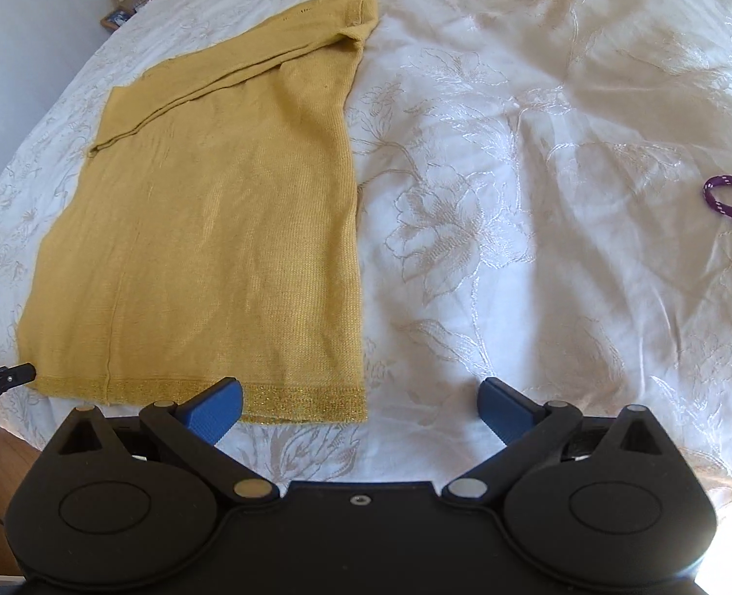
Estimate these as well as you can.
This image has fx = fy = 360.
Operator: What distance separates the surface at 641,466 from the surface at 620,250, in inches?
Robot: Straight line: 5.4 inches.
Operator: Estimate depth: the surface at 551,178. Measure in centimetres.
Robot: 17.2 centimetres.
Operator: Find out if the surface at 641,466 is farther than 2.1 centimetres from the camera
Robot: Yep
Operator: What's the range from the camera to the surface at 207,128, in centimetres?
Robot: I'd say 28.1 centimetres.
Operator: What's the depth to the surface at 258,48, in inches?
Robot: I'd say 11.9 inches.
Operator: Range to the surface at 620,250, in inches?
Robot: I'd say 5.9 inches.
